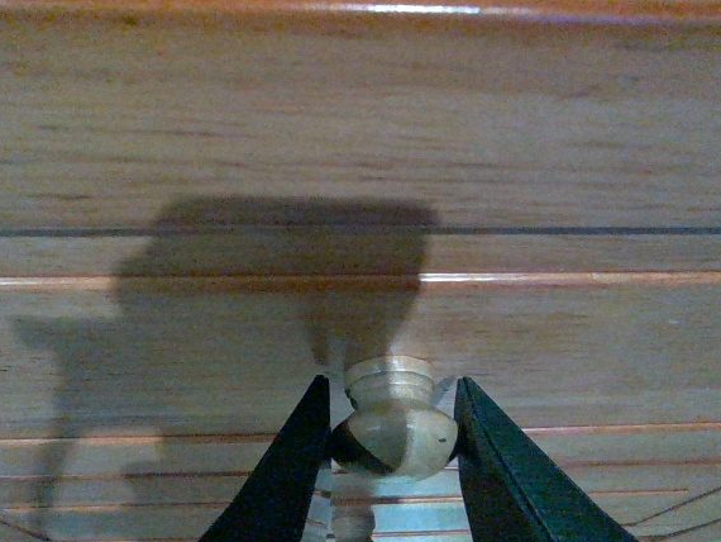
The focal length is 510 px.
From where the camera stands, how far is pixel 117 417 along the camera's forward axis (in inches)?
4.37

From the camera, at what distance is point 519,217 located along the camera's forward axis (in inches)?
2.64

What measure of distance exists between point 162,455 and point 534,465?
10.2 cm

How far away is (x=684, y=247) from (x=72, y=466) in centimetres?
15.7

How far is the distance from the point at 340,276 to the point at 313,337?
17 millimetres

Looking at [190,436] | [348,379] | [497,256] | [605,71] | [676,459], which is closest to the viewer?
[605,71]

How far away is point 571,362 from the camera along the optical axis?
0.099 m

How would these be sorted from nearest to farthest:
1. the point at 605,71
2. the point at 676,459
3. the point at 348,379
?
the point at 605,71, the point at 348,379, the point at 676,459

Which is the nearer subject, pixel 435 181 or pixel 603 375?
pixel 435 181

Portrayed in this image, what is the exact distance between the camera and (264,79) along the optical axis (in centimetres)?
5.1

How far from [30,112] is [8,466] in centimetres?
13.0

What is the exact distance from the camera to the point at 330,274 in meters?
0.073

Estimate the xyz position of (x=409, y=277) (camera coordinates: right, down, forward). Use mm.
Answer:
(7, 1, 75)

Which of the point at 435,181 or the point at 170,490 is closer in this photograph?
the point at 435,181

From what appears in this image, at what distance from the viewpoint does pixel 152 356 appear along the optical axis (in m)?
0.087

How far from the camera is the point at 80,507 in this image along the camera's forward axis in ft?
0.576

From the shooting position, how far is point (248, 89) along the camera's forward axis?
0.052 meters

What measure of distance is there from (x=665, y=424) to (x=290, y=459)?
0.111 m

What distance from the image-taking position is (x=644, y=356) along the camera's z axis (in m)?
0.100

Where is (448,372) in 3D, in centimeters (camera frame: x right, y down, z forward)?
(1.7, 2.0, 10.0)

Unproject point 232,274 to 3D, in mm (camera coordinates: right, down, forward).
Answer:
(-18, 0, 71)

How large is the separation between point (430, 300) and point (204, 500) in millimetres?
137

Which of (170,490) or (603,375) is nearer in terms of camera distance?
(603,375)
